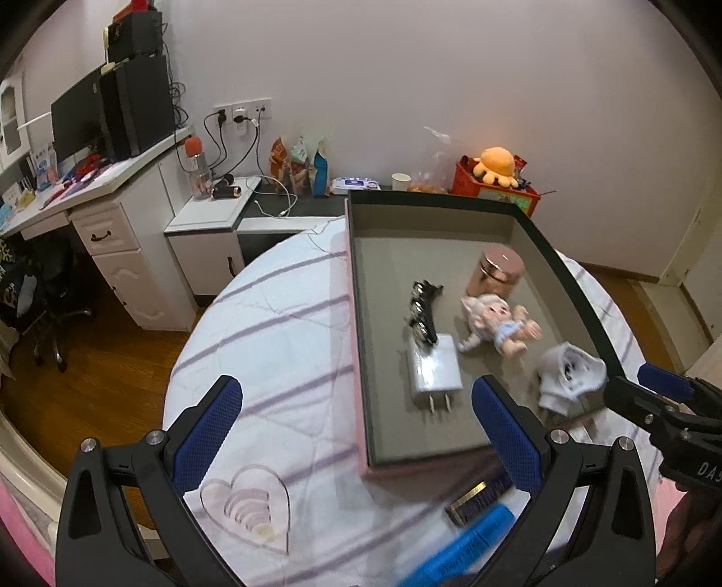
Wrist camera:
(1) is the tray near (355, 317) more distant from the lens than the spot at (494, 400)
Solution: yep
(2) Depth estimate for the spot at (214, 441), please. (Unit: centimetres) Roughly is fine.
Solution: Approximately 8 cm.
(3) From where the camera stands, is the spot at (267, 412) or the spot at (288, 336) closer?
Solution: That's the spot at (267, 412).
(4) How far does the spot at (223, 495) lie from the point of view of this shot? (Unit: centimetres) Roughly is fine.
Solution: Approximately 14 cm.
